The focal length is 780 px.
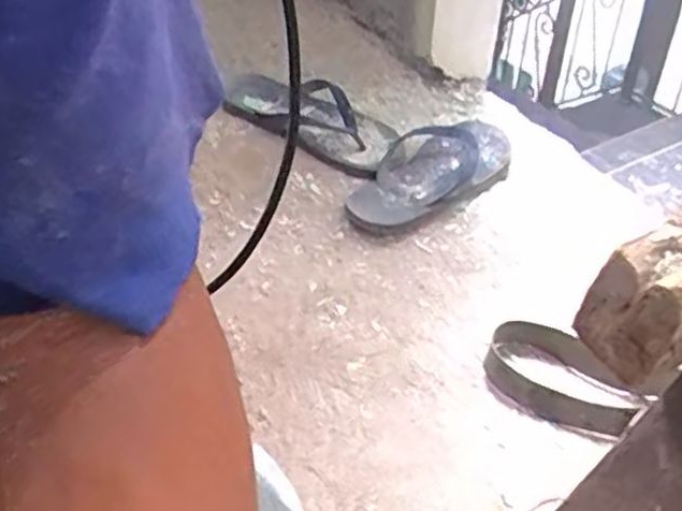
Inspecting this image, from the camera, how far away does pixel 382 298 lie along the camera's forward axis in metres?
0.816

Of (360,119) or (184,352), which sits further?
(360,119)

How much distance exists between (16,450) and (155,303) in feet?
0.195

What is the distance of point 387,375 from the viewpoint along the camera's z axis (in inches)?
28.78

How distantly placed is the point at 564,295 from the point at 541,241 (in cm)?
8.9

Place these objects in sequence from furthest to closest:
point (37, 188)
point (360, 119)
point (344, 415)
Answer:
point (360, 119) → point (344, 415) → point (37, 188)

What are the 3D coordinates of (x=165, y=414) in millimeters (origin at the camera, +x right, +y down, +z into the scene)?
(-54, 49, 244)

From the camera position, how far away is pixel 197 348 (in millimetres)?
262

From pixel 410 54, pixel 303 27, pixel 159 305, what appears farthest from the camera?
pixel 303 27

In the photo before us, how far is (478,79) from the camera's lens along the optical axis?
117.3 cm

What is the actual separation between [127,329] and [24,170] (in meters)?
0.060

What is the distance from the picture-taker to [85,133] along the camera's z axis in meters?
0.224

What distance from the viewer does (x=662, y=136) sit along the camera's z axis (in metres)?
1.786

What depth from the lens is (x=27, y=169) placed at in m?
0.215

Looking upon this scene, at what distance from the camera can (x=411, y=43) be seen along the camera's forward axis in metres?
1.171

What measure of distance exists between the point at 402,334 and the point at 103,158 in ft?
1.875

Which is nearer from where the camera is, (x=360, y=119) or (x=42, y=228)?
(x=42, y=228)

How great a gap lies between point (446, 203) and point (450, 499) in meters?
0.410

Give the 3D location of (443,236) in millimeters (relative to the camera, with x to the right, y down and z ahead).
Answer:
(118, -22, 898)

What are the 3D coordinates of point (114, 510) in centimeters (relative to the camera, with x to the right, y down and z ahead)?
(-6.4, 7.3, 22.4)

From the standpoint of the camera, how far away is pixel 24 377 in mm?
244

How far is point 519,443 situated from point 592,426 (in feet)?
0.229

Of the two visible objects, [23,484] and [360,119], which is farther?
[360,119]
